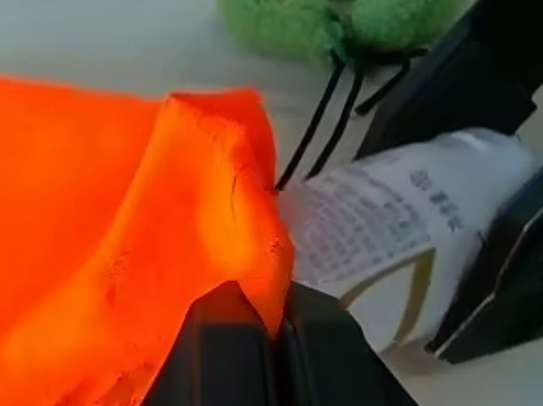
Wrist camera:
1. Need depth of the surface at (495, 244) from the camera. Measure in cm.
~12.7 centimetres
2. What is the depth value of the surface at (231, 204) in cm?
~11.0 centimetres
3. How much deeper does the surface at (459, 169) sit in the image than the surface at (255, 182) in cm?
~2.8 centimetres
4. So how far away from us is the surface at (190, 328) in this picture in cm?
~7.7 centimetres
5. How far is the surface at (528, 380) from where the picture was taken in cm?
~14.9 centimetres
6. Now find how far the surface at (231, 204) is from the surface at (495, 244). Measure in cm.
~4.6 centimetres
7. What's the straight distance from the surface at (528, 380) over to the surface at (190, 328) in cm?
~9.6 centimetres
